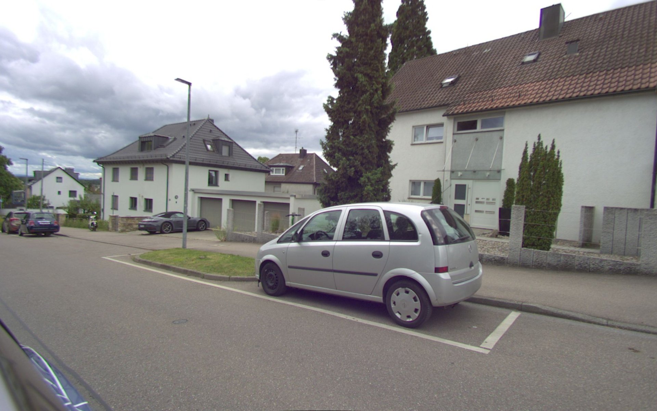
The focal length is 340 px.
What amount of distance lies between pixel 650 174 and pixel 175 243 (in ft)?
63.0

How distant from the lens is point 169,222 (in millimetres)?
21007

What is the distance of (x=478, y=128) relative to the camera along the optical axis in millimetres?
14754

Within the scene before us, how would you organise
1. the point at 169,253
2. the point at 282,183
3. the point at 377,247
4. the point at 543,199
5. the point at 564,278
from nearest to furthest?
the point at 377,247, the point at 564,278, the point at 543,199, the point at 169,253, the point at 282,183

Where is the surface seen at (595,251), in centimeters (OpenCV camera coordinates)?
(802, 134, 1005)

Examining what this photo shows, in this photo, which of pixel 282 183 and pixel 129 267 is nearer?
pixel 129 267

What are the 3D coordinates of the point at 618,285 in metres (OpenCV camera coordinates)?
(5.28, 1.41, 6.10)

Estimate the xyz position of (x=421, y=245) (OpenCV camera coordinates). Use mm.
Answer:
(1248, 504, 4367)

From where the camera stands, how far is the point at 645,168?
1098 centimetres

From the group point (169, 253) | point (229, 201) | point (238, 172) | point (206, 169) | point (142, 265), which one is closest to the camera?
point (142, 265)

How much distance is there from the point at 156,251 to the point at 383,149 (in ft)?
32.1

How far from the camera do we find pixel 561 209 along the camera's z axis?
894cm

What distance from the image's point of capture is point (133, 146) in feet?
124

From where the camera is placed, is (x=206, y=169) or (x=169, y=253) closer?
(x=169, y=253)

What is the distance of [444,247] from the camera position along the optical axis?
4.17 meters

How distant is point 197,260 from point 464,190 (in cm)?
1132

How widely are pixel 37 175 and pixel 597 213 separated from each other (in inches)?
3267

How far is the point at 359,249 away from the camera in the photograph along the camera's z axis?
4.78 metres

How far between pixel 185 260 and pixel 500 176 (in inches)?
484

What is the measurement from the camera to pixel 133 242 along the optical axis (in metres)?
18.4

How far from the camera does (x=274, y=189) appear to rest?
4566 centimetres

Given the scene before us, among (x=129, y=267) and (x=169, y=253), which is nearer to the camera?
(x=129, y=267)

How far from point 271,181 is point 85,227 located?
21.7 m
